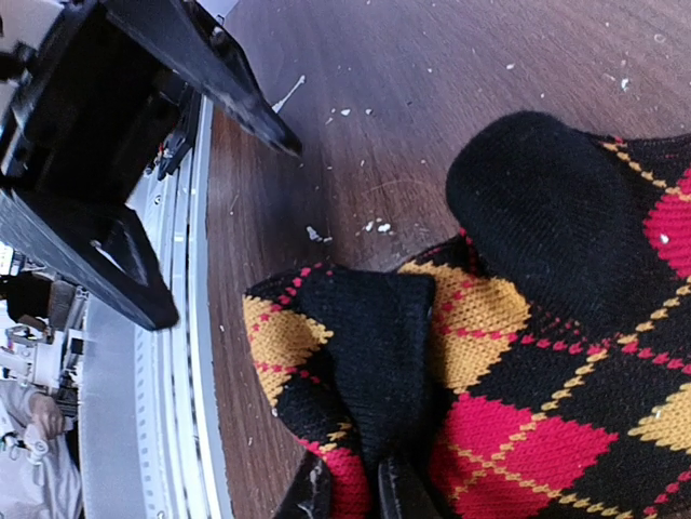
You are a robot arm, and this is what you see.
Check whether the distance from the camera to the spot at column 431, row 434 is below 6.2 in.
Yep
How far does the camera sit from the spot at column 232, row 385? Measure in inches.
Looks like 6.5 in.
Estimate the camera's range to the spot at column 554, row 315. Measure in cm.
Roughly 6.7 cm.
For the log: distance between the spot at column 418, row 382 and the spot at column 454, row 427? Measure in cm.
approx 1.5 cm
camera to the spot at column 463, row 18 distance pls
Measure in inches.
Roughly 4.7 in.
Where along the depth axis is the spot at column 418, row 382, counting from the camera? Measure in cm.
Somewhere near 7.7 cm.
